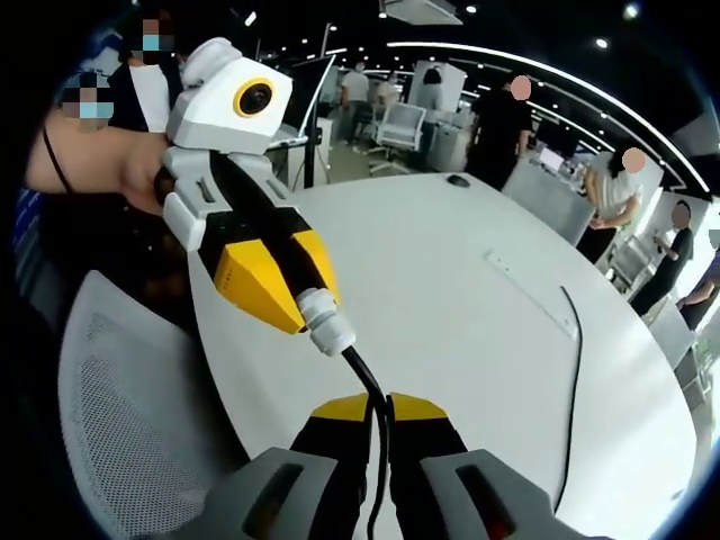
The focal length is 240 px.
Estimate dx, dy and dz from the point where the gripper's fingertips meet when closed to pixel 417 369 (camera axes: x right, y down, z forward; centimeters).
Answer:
(5.9, 5.9, 17.5)

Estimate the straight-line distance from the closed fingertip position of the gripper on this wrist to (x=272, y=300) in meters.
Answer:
0.077

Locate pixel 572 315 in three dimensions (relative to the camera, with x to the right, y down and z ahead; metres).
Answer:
(0.500, 0.088, 0.432)

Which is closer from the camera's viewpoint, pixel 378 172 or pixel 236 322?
pixel 236 322

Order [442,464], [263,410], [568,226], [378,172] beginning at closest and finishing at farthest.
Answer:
[442,464]
[263,410]
[568,226]
[378,172]

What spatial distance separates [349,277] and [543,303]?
442 millimetres

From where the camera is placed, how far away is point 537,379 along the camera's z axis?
30.3 cm

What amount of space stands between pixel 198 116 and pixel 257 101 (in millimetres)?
39

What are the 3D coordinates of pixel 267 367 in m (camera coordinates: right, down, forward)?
(-0.131, 0.110, 0.266)

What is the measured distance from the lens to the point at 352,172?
2740mm

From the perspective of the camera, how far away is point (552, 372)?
0.314 metres

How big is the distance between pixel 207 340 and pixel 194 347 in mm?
61

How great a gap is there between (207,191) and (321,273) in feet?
0.241

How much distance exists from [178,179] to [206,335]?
0.270m

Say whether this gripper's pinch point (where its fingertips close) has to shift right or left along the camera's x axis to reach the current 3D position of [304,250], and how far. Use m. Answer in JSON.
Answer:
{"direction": "left", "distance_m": 0.038}

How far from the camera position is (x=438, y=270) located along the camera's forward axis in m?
0.456

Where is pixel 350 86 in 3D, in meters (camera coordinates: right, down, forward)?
(-0.325, -3.068, 2.836)

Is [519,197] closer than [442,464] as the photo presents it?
No

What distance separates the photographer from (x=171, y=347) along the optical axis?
0.843 ft

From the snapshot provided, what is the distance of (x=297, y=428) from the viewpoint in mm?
221

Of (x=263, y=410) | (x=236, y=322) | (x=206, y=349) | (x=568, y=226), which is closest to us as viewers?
(x=263, y=410)

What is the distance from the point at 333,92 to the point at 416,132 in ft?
8.227

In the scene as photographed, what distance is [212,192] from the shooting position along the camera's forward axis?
0.093 metres

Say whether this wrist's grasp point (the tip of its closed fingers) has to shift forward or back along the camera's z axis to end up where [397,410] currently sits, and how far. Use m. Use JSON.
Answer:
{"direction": "back", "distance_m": 0.039}

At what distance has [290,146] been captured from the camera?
499 mm

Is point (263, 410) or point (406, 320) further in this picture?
point (406, 320)

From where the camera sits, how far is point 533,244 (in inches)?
25.40
